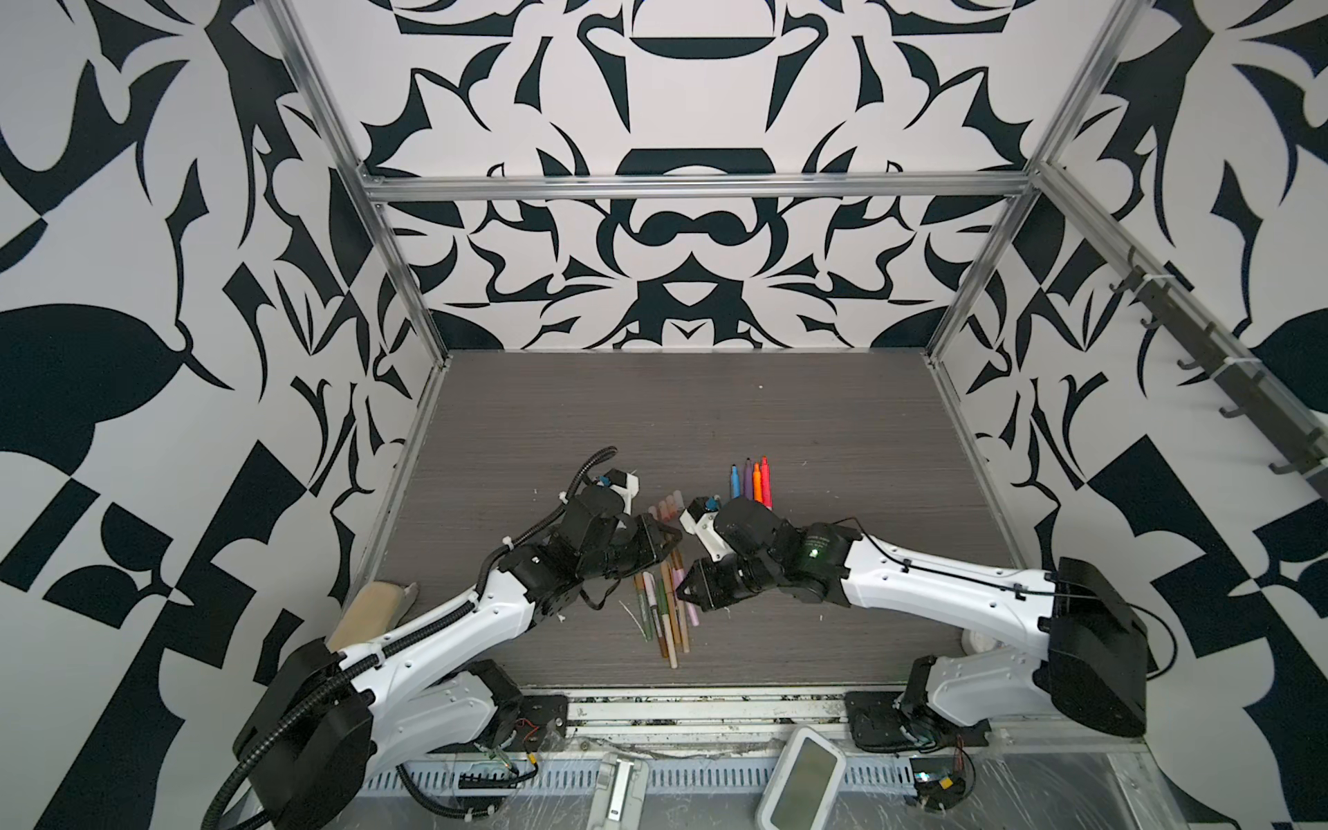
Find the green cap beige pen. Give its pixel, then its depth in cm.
(660, 591), 86.4 cm
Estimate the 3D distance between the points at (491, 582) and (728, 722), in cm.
43.7
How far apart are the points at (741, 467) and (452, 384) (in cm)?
69.0
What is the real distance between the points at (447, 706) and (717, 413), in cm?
71.9
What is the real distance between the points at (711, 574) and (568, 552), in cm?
19.1
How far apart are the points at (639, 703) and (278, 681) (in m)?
0.50
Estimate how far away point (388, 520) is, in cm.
102.3
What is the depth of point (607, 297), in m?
1.16
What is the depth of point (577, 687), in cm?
79.0
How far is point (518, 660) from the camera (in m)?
0.81
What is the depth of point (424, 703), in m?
0.56
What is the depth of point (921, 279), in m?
1.13
